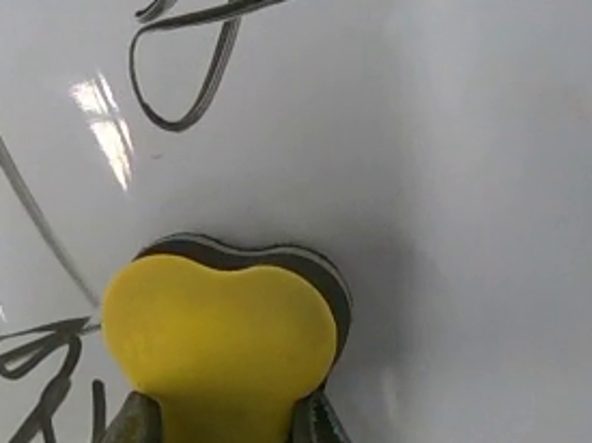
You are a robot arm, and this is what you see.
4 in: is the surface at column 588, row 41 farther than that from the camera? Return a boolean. True
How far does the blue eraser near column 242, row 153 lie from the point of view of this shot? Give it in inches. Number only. No blue eraser visible.
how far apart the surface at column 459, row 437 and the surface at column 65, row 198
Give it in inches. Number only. 3.4
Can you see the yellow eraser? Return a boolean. True
